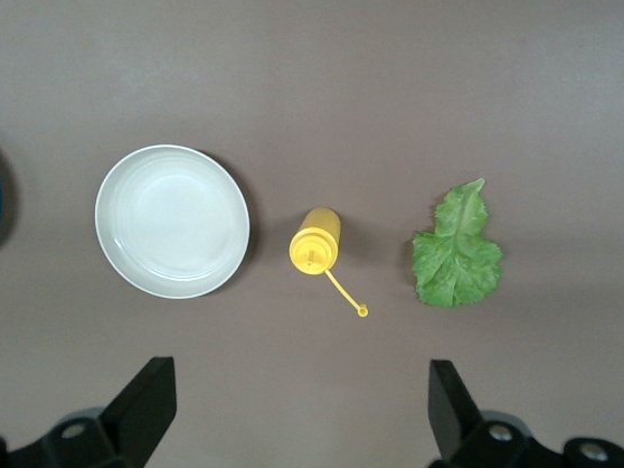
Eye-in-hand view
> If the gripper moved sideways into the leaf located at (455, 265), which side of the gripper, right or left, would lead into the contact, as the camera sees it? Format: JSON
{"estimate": "right"}
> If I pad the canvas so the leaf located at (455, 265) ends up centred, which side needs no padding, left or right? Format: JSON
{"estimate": "left"}
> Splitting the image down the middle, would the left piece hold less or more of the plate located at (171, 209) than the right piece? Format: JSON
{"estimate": "more"}
